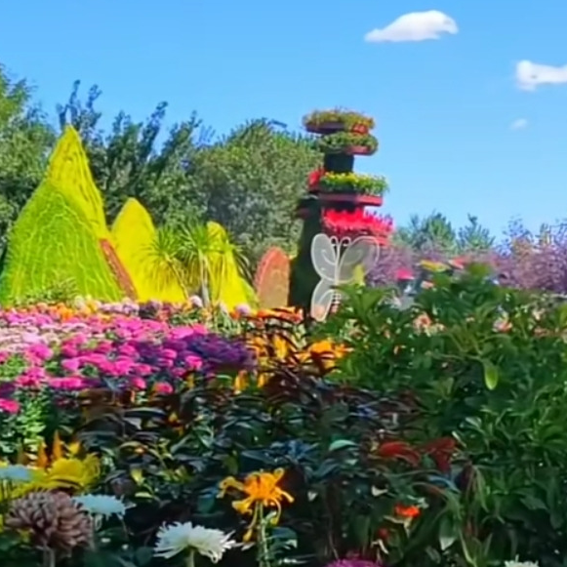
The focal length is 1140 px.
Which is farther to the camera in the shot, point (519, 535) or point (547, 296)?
point (547, 296)

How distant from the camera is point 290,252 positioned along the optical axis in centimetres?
3140

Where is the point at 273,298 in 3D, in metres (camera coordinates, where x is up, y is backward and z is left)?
(-0.20, -15.91, 0.14)

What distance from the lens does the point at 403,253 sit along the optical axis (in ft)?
98.6

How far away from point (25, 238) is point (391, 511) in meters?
10.8

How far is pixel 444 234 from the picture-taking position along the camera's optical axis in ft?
168

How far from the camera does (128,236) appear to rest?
15.5m

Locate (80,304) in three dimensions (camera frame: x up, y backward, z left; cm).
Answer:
(-20, -1071, 190)

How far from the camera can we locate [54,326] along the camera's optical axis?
300 inches

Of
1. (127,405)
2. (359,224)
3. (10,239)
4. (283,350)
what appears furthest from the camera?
(359,224)

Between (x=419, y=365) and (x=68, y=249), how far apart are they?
399 inches

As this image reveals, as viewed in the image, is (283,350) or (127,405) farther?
(283,350)

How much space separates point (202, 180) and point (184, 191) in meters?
3.23

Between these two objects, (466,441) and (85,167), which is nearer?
(466,441)

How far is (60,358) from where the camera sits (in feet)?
17.2

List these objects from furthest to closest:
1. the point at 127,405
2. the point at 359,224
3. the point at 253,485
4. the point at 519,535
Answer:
the point at 359,224, the point at 127,405, the point at 519,535, the point at 253,485

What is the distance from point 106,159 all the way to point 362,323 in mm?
28532

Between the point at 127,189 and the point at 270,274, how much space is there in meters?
15.0

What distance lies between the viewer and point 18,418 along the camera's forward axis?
4.36m

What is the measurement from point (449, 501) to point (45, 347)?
403 centimetres

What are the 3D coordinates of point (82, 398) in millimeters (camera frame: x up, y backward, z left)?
(-276, -2739, 482)

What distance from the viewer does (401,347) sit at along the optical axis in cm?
263

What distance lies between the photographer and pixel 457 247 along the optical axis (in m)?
43.8
